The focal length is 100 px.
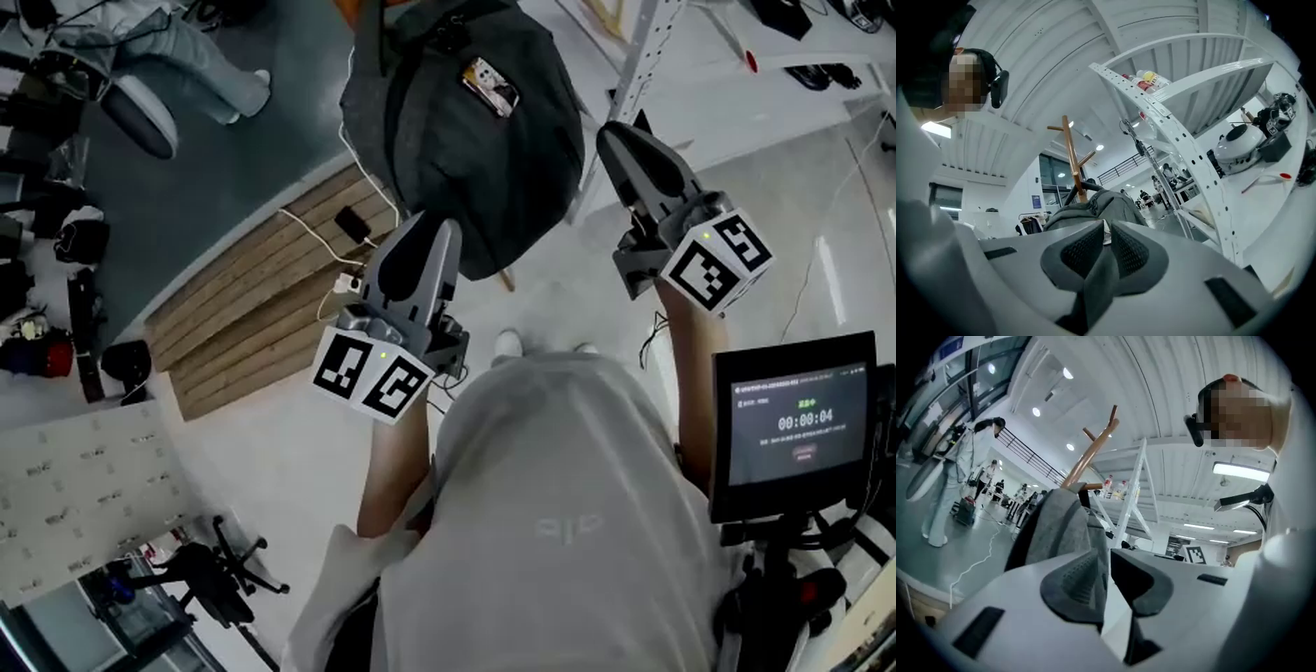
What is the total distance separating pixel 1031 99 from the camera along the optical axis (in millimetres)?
1086

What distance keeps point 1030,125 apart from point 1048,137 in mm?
406

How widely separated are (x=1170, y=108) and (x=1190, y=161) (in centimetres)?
20.7

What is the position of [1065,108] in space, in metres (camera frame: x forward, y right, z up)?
(1.435, -0.671, 1.035)

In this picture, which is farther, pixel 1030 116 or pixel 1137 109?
pixel 1030 116

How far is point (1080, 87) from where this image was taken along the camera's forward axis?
124.9 cm

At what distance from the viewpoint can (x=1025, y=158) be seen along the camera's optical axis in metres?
1.82

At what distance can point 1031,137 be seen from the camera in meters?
1.56

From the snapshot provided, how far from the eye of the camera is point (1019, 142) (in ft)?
4.97

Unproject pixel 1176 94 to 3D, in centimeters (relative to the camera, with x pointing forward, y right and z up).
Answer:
(20.8, 20.6, 22.1)

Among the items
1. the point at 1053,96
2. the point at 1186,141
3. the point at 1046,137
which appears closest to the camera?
the point at 1186,141

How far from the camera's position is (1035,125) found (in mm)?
1435

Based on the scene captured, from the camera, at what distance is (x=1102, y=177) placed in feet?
20.40

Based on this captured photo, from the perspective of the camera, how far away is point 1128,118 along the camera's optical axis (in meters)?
0.86

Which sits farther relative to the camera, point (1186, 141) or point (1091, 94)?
point (1091, 94)

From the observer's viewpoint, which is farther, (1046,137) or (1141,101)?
(1046,137)

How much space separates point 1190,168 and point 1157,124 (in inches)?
5.00

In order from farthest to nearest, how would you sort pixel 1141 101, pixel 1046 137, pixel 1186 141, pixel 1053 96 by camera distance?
pixel 1046 137, pixel 1053 96, pixel 1141 101, pixel 1186 141

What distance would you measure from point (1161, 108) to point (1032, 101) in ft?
5.82

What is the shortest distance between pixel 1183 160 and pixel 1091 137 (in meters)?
4.99

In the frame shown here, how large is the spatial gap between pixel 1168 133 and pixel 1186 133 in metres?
0.04

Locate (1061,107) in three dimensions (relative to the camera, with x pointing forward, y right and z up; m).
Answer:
(1.391, -0.724, 1.040)

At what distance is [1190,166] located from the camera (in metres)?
0.17
